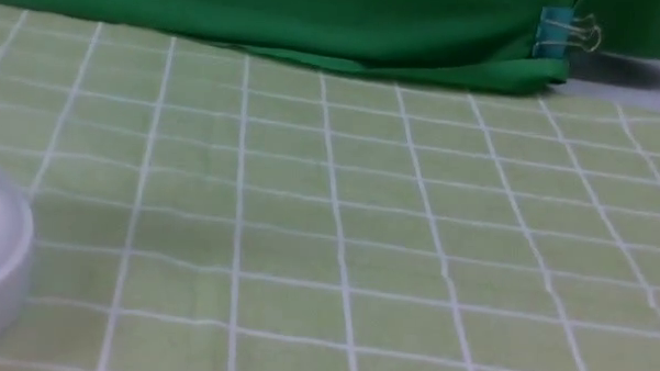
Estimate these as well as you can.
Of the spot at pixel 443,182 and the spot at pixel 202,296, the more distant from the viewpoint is the spot at pixel 443,182.
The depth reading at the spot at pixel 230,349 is thirty-eight centimetres.
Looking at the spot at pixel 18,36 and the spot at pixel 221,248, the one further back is the spot at pixel 18,36.
